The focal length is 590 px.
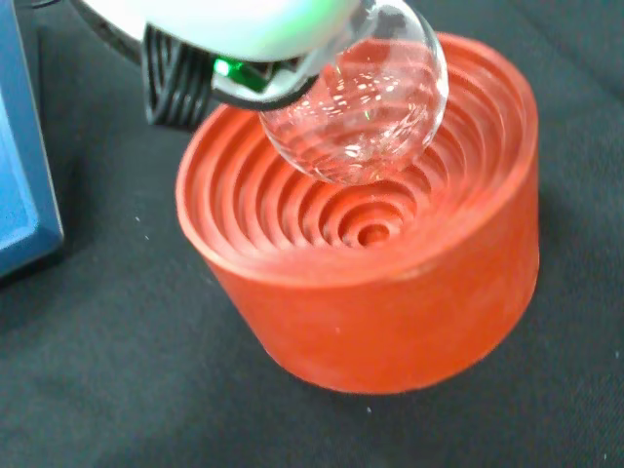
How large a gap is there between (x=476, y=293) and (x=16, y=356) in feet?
0.513

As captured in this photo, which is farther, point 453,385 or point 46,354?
point 46,354

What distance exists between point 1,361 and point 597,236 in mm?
194

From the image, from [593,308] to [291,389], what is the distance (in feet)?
0.273

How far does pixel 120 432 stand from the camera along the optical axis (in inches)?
6.80

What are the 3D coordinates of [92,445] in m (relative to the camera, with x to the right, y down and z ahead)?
(-0.064, 0.061, 0.173)

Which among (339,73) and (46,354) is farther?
(46,354)

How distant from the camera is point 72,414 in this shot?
18.2cm

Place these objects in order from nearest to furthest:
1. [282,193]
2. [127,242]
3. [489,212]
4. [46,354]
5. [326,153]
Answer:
[489,212]
[326,153]
[282,193]
[46,354]
[127,242]

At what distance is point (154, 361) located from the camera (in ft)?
0.610

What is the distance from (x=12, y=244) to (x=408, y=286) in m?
0.152

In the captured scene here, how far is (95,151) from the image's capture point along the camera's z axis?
275 millimetres

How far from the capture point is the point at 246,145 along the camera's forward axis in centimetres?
17.4

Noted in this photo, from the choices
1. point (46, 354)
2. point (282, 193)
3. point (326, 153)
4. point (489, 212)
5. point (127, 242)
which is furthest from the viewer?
point (127, 242)

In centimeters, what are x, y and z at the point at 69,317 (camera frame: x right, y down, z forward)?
(-8.5, 2.9, 20.9)

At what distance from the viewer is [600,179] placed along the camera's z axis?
18.3 cm

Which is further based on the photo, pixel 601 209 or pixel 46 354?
pixel 46 354

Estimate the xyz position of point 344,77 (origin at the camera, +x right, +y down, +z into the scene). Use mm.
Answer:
(7, -36, 138)

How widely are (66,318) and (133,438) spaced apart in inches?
2.34

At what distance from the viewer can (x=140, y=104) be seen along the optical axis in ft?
0.951

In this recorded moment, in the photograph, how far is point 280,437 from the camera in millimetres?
158

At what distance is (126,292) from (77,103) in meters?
0.145

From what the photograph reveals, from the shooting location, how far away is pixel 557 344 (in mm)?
153
